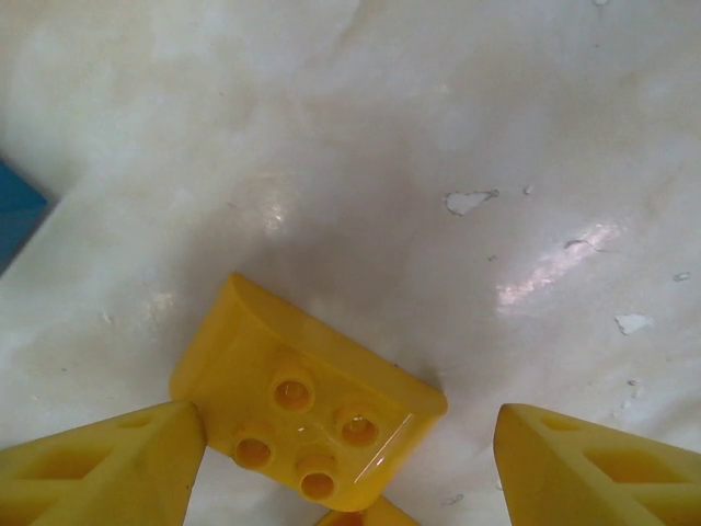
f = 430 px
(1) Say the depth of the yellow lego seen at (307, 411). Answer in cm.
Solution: That's 9.3 centimetres.
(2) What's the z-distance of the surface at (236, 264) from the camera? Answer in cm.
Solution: Roughly 10.3 centimetres.
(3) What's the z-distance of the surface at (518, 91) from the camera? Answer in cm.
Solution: Depth: 9.4 centimetres.
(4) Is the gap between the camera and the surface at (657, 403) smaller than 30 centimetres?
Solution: yes
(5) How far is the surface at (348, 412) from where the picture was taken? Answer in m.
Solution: 0.092 metres from the camera.
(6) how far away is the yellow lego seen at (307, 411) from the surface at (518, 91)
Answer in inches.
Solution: Close to 3.3 inches.
